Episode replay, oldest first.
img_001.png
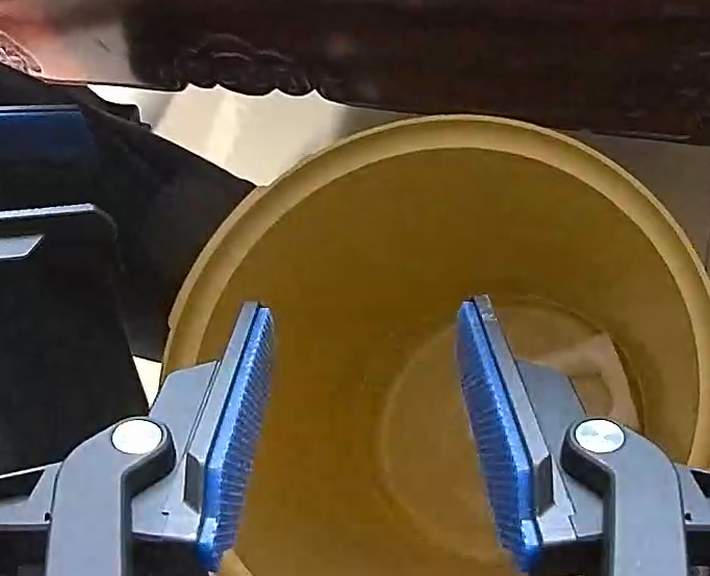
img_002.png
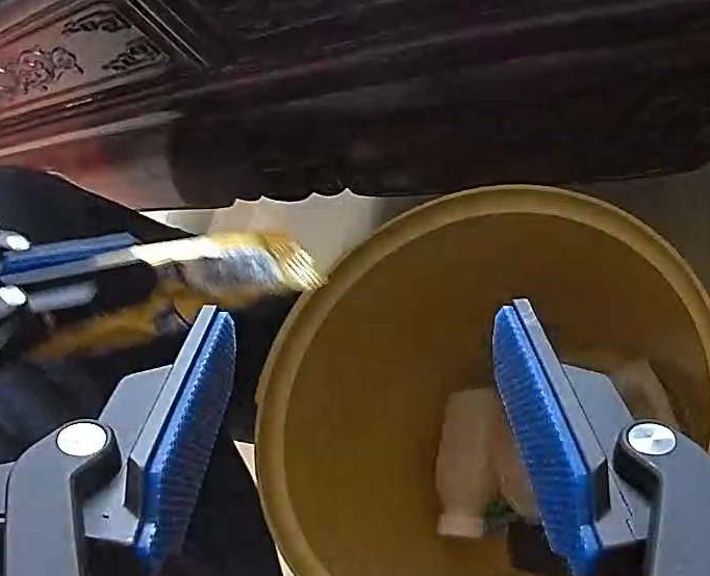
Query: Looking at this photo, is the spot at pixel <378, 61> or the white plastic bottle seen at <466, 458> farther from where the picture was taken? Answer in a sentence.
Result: The white plastic bottle seen at <466, 458>, it's more distant.
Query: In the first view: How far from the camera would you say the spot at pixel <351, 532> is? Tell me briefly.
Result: About 0.445 meters from the camera.
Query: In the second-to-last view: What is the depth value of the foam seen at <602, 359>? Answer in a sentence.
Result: I'd estimate 0.476 meters.
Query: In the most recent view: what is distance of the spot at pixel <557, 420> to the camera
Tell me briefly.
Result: Around 0.093 meters.
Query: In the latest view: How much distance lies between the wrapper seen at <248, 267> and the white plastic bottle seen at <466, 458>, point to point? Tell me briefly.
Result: Somewhere around 0.418 meters.
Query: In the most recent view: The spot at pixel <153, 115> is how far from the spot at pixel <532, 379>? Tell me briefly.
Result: Estimated: 0.434 meters.
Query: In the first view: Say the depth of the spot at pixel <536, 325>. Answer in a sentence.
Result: The spot at pixel <536, 325> sits about 0.514 meters away.
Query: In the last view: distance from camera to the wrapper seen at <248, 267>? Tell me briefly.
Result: About 0.229 meters.
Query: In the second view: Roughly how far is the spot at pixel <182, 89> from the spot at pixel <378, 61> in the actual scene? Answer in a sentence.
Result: It comes to 0.164 meters.
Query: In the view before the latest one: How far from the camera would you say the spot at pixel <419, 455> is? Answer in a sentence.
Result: I'd say 0.530 meters.
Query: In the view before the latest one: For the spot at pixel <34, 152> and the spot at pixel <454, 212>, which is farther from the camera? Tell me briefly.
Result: the spot at pixel <454, 212>
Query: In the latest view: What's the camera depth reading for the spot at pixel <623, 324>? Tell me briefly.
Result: Looks like 0.478 meters.
